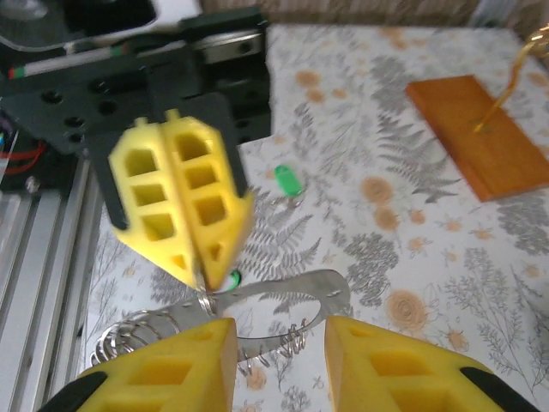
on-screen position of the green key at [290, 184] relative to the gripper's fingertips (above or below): above
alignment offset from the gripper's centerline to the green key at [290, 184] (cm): right by 1.7, then down by 7.6
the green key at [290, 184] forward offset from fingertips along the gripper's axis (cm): 30.6
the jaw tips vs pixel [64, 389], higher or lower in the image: higher
